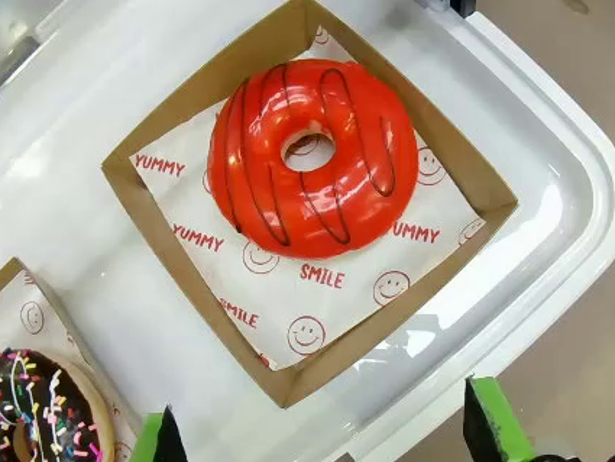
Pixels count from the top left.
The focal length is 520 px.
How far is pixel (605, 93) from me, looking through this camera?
roughly 0.240 meters
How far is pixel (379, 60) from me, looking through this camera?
roughly 0.225 meters
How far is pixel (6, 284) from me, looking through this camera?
roughly 0.244 meters
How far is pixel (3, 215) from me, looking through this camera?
roughly 0.277 meters
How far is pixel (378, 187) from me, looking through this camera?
roughly 0.211 meters
